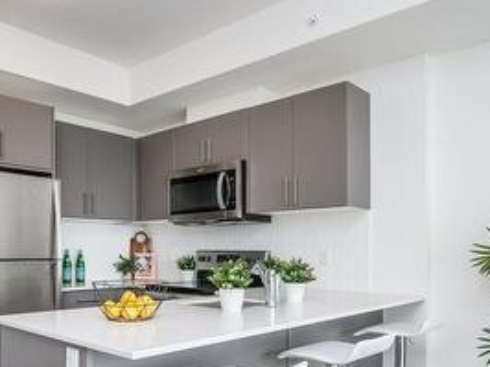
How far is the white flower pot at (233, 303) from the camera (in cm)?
217.4
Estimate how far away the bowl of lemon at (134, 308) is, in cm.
182.1
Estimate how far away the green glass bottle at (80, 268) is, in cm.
417.2
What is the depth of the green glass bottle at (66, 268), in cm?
407.8
